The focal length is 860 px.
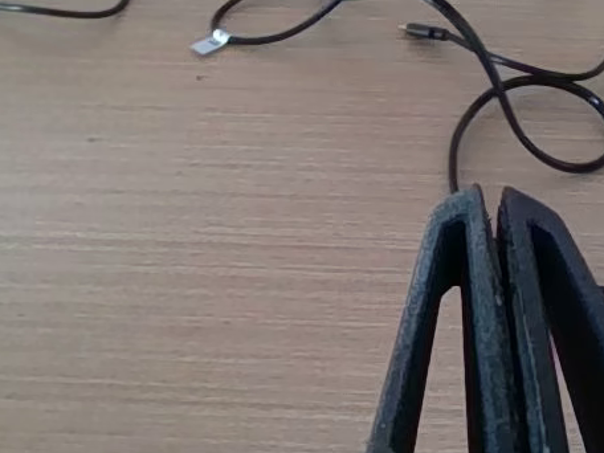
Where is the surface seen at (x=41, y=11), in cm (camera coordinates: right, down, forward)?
(-12.1, -10.3, 43.1)

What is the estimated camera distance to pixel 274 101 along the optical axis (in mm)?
387

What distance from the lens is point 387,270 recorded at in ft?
1.03

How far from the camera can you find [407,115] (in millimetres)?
372

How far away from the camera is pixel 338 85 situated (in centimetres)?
39.1

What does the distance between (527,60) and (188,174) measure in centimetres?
16.6

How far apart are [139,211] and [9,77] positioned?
117 millimetres

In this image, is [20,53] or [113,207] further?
[20,53]

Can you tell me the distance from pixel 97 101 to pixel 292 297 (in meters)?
0.15

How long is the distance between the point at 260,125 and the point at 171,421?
0.15 meters

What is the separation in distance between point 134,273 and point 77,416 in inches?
2.38

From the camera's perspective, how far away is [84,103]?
1.304ft

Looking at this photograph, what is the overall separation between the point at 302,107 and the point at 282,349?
0.13 metres

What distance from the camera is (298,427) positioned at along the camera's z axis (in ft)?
0.89

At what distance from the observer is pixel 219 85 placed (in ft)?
1.31

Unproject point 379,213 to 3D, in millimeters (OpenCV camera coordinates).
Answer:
(32, -5, 333)

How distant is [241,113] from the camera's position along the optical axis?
15.08 inches

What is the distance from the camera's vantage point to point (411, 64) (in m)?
0.40

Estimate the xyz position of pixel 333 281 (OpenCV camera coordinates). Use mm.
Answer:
(13, 20, 313)
